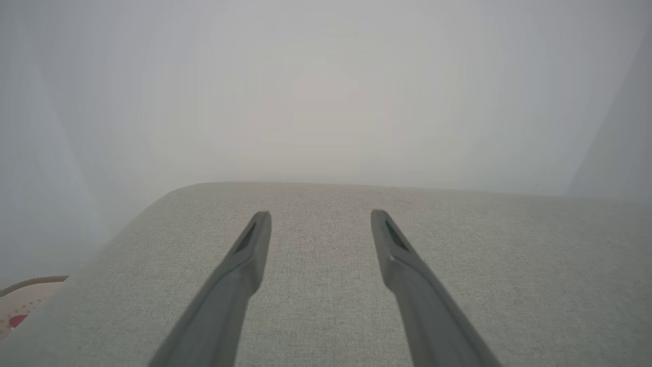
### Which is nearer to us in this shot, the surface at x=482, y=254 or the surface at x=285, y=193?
surface at x=482, y=254

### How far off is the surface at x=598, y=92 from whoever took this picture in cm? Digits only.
58.4

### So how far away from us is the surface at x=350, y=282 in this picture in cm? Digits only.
26.3

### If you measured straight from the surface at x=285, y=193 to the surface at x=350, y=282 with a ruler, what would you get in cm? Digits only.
22.4

